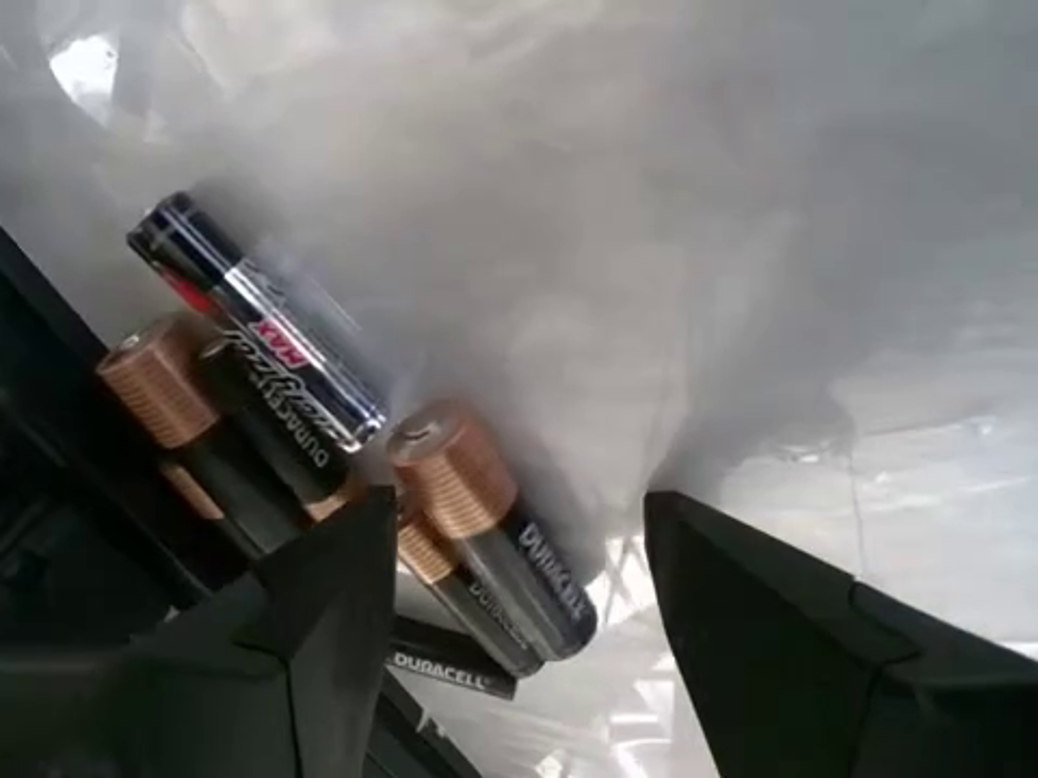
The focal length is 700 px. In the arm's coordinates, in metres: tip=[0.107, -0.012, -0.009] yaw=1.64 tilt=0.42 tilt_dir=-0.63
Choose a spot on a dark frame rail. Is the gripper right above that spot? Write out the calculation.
Dark frame rail: at (35, 312)
Going straight down, the gripper lands at: (503, 518)
Offset right in the image ≈ -0.080 m
Offset up in the image ≈ 0.024 m
Image right, in the arm's axes = (cos(yaw), sin(yaw)) = (cos(1.64), sin(1.64)) = (-0.069, 0.998)
Image up, in the arm's axes = (-sin(yaw), cos(yaw)) = (-0.998, -0.069)
Move = offset right * image right + offset up * image up = -0.080 * (-0.069, 0.998) + 0.024 * (-0.998, -0.069) = (-0.018, -0.081) m
New position = tip + move = (0.107, -0.012) + (-0.018, -0.081) = (0.089, -0.093) m
Length of the move = sqrt((-0.018)^2 + (-0.081)^2) = 0.083 m
Lined up (within 0.02 m)? 0.083 >= 0.02, so no
